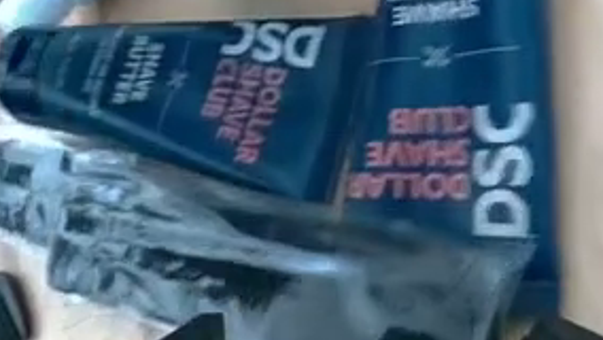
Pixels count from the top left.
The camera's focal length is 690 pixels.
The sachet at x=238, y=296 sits 5.6 inches from the camera.
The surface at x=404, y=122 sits 5.0 inches from the camera.
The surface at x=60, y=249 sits 7.2 inches from the camera.
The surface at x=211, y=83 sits 6.1 inches from the camera.
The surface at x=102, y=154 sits 7.3 inches from the camera.
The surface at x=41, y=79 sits 6.8 inches from the camera.
